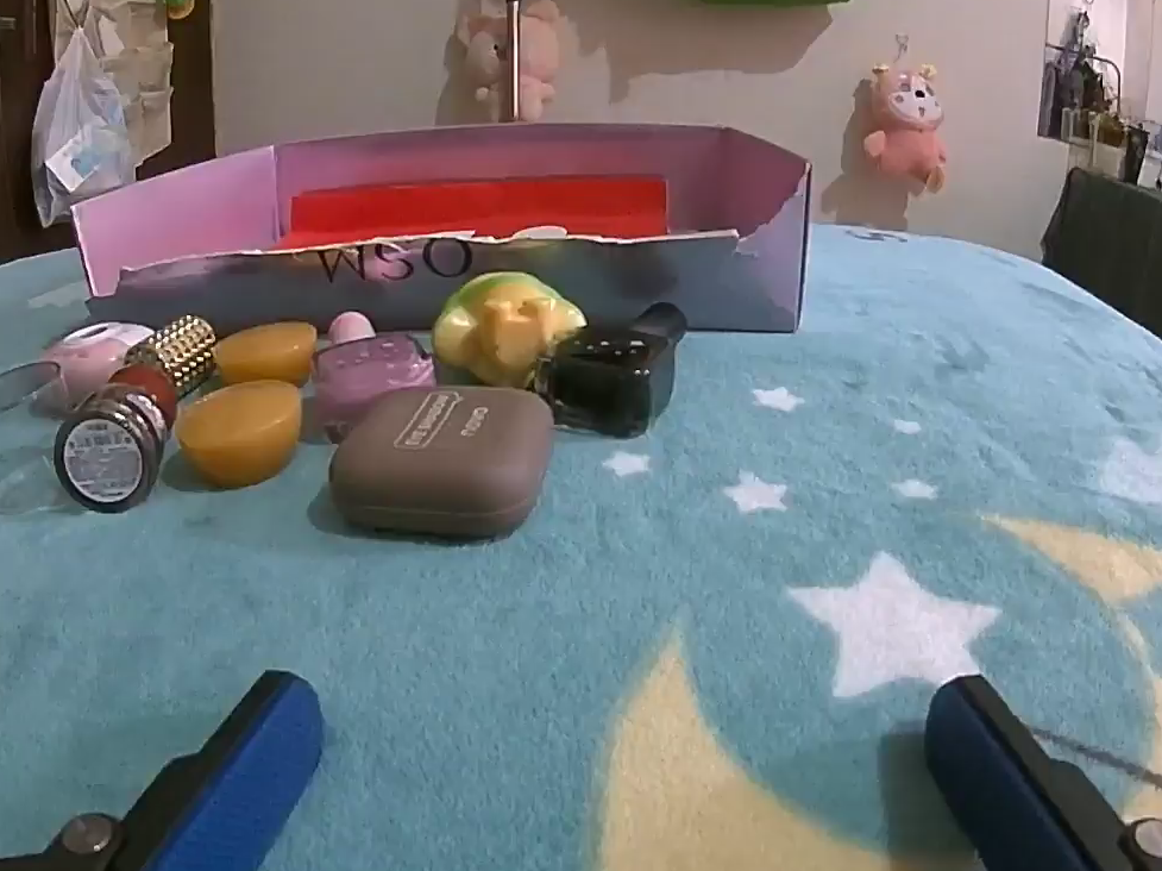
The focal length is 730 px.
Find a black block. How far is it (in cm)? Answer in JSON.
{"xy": [615, 369], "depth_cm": 19.5}
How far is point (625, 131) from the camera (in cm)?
43.2
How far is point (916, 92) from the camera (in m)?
1.150
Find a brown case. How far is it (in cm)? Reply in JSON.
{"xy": [441, 462], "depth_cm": 15.3}
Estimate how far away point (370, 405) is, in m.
0.193
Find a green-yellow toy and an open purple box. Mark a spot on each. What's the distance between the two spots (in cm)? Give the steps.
Green-yellow toy: at (502, 327), depth: about 20.6 cm
Open purple box: at (432, 269), depth: about 25.3 cm
Gap across the image: about 4.8 cm
Depth gap = 25.3 - 20.6 = 4.7 cm
Distance = sqrt(gap across the image^2 + depth gap^2) = sqrt(4.8^2 + 4.7^2) = 6.7 cm
